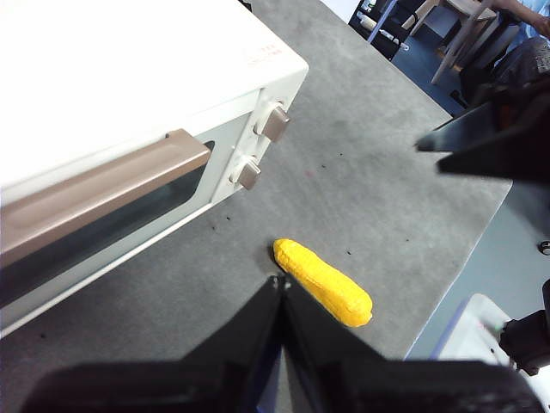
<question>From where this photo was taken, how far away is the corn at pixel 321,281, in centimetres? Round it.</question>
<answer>About 43cm from the camera.</answer>
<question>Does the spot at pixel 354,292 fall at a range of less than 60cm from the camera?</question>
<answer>yes</answer>
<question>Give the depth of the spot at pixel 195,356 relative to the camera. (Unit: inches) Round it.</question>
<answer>Close to 3in.</answer>
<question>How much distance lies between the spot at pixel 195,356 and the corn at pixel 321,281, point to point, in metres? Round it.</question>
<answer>Approximately 0.36m.</answer>
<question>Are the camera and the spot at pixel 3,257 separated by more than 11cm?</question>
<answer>yes</answer>
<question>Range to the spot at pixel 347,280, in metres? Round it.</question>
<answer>The camera is 0.44m from the spot at pixel 347,280.</answer>
